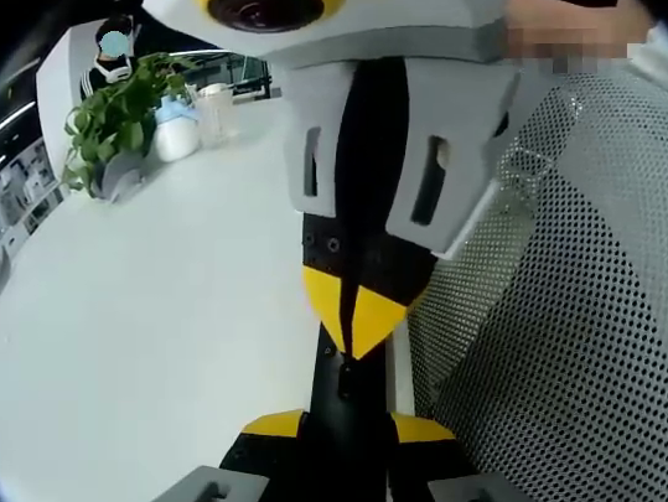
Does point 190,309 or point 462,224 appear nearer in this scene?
point 462,224

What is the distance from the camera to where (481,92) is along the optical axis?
0.152 ft

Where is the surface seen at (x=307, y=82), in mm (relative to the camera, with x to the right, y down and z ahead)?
(-10, -59, 78)

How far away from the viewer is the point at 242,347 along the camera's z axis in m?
0.150

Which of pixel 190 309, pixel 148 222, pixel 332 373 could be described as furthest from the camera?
pixel 148 222

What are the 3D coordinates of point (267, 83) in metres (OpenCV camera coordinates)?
(-0.508, -1.260, 1.620)

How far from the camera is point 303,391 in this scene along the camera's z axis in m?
0.129

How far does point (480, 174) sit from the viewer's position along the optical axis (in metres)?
0.060

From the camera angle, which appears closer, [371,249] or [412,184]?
[412,184]

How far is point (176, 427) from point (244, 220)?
20.3 centimetres

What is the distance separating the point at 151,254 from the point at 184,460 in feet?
0.686

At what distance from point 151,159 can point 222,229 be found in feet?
1.408

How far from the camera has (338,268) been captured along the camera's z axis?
0.367ft

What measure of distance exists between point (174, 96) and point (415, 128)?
2.140 ft

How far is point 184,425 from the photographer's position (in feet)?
0.356

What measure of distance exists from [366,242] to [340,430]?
0.081 m

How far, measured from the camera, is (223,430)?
0.358 ft

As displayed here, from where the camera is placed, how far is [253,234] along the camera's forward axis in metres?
0.239

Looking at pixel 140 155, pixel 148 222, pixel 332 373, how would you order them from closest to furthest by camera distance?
pixel 332 373, pixel 148 222, pixel 140 155

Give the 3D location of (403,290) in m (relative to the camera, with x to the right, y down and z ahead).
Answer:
(0.027, 0.015, 0.098)

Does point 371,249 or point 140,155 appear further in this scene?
point 140,155

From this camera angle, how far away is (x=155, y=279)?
201 millimetres
